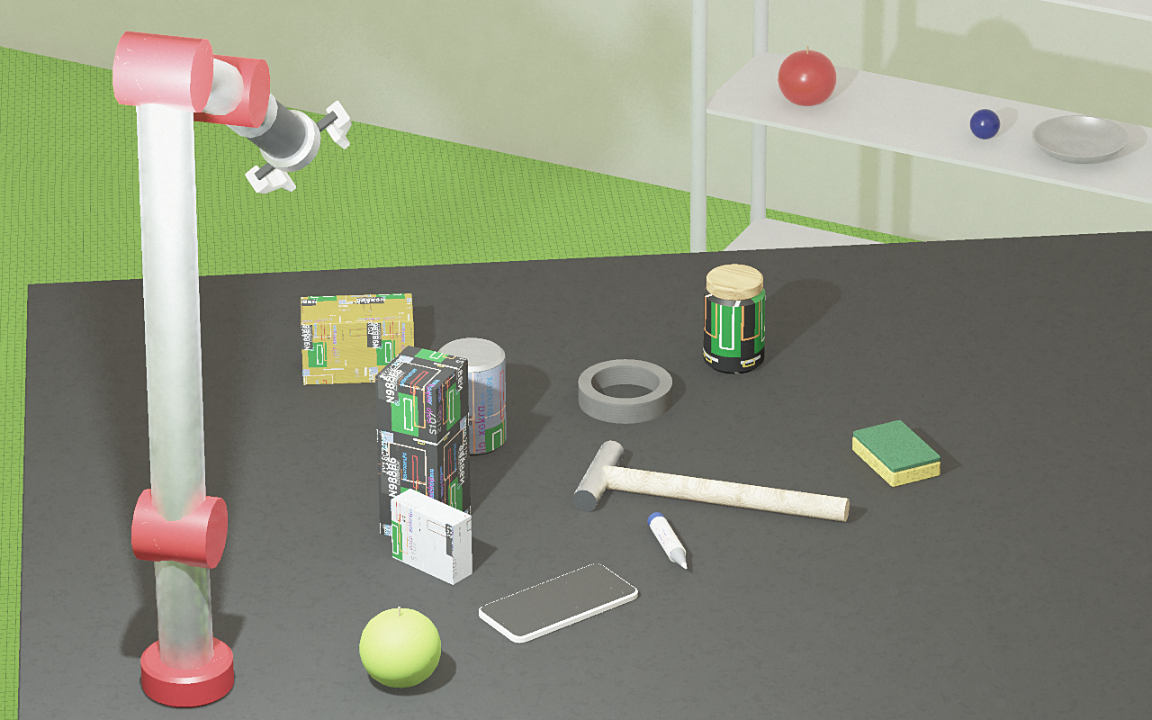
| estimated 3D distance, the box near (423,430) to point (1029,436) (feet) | 2.3 |
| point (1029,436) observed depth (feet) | 16.9 |
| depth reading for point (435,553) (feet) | 16.1 |
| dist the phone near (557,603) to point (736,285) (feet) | 1.8 |
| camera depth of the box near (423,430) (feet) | 16.1 |
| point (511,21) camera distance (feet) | 25.4 |
